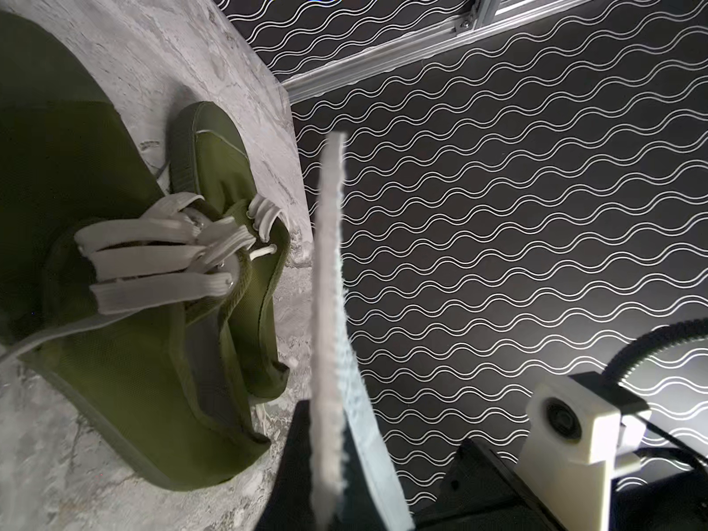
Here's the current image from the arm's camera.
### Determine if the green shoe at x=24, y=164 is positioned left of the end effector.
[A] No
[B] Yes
B

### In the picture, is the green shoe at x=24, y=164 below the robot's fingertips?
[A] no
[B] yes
A

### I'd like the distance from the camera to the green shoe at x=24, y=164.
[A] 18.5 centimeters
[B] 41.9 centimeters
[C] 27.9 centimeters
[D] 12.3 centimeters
D

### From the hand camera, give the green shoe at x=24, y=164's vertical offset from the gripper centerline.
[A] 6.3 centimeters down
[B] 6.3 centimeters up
B

